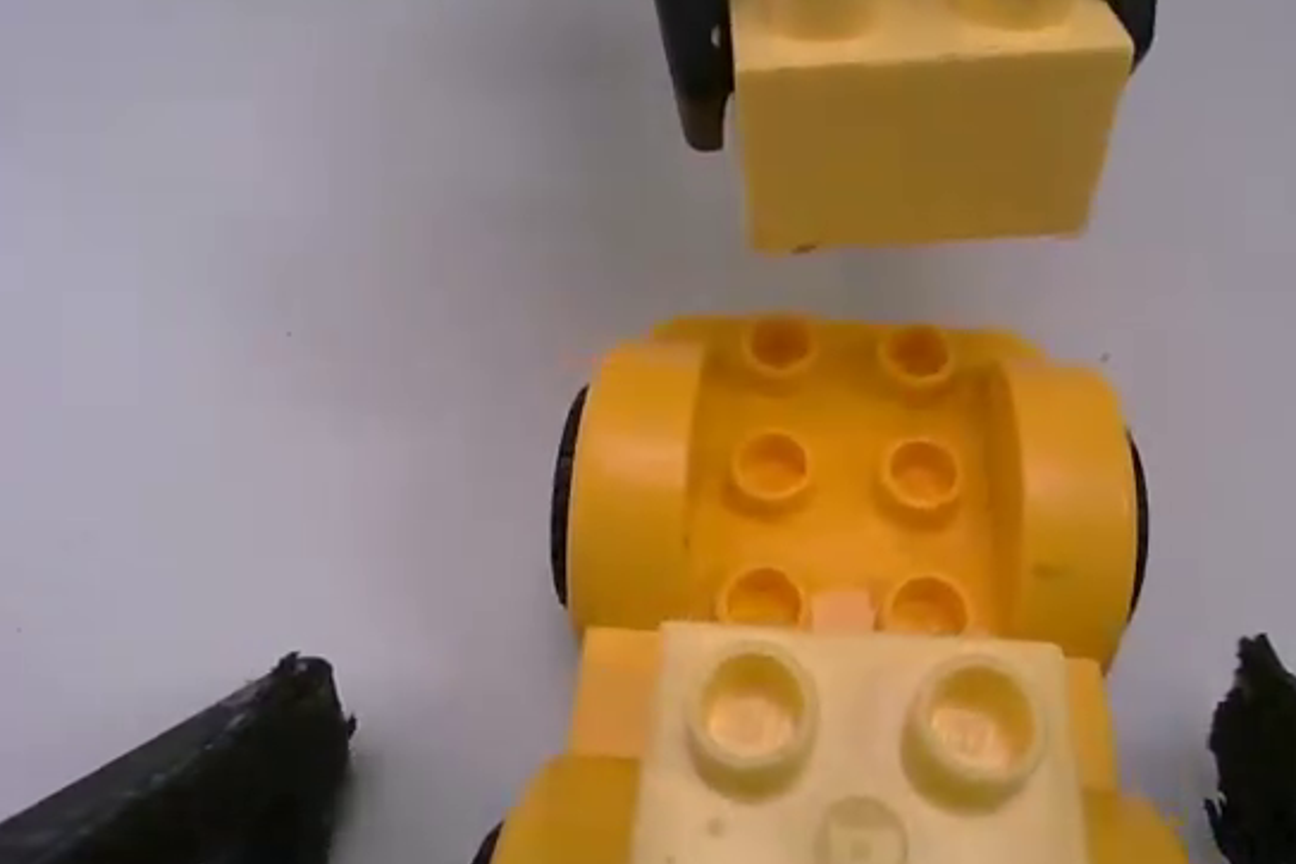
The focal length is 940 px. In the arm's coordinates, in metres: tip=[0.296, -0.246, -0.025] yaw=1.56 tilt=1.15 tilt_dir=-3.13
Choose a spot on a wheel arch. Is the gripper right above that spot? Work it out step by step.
Wheel arch: pixel (636, 488)
Where the gripper would land: (774, 714)
Error right in the picture: about -0.013 m
Error up in the picture: about 0.016 m
Picture right, in the arm's axes = (cos(yaw), sin(yaw)) = (cos(1.56), sin(1.56)) = (0.011, 1.000)
Picture up, in the arm's axes = (-sin(yaw), cos(yaw)) = (-1.000, 0.011)
Move = error right * picture right + error up * picture up = -0.013 * (0.011, 1.000) + 0.016 * (-1.000, 0.011) = (-0.016, -0.013) m
Goal = tip + move = (0.296, -0.246) + (-0.016, -0.013) = (0.280, -0.259) m
Distance to move = sqrt((-0.016)^2 + (-0.013)^2) = 0.021 m
Lined up (within 0.02 m)? 0.021 >= 0.02, so no
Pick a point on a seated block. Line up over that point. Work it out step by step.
Seated block: pixel (862, 779)
Where the gripper would land: (774, 714)
Error right in the picture: about 0.007 m
Error up in the picture: about -0.014 m
Picture right, in the arm's axes = (cos(yaw), sin(yaw)) = (cos(1.56), sin(1.56)) = (0.011, 1.000)
Picture up, in the arm's axes = (-sin(yaw), cos(yaw)) = (-1.000, 0.011)
Move = error right * picture right + error up * picture up = 0.007 * (0.011, 1.000) + (-0.014) * (-1.000, 0.011) = (0.014, 0.007) m
Goal = tip + move = (0.296, -0.246) + (0.014, 0.007) = (0.310, -0.239) m
Distance to move = sqrt(0.014^2 + 0.007^2) = 0.016 m
Lined up before the move (within 0.02 m)? 0.016 < 0.02, so yes
